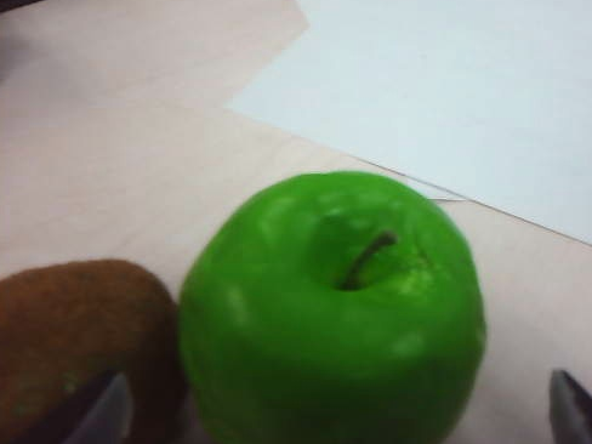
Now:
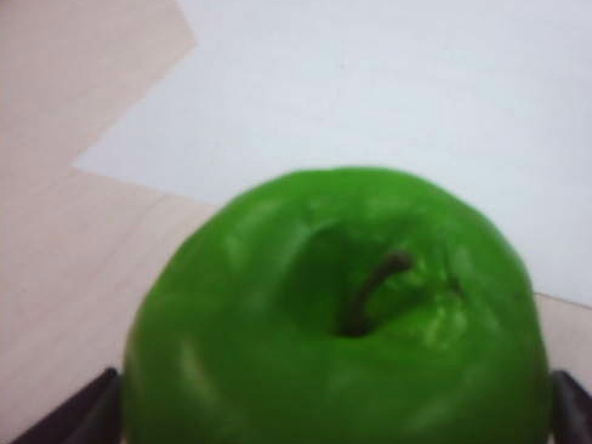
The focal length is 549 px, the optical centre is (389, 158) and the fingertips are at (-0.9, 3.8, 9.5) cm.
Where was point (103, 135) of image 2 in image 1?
[244, 87]
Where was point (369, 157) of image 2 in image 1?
[441, 128]
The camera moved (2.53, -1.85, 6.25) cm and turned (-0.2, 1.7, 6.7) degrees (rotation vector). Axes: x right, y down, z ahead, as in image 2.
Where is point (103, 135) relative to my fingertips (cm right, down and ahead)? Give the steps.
In image 1: (244, 87)
Lens distortion: small
Corrected for the turn = (244, 87) rotated by (0.2, -1.7, -6.7) degrees = (219, 103)
Parallax in x = 219 - 103 = 116 px
Pixels from centre = 219 - 389 = -170 px
Depth = (focal length × move right - pixels from centre × move ahead) / parallax = (549 × 2.53 - (-170) × 6.25) / 116 = (1388.97 - (-1062.5)) / 116 = 2451.47 / 116 = 21.1 cm
Right of the camera = (x - centre x) × depth / focal length = (103 - 389) × 21.1 / 549 = -11.0 cm
Down from the camera = (y - centre y) × depth / focal length = (135 - 158) × 21.1 / 549 = -0.9 cm
Offset = (right, down, depth) - fingertips = (-11.0, -0.9, 21.1) - (-0.9, 3.8, 9.5) = (-10.1, -4.7, 11.6) cm
Between the fingers? no
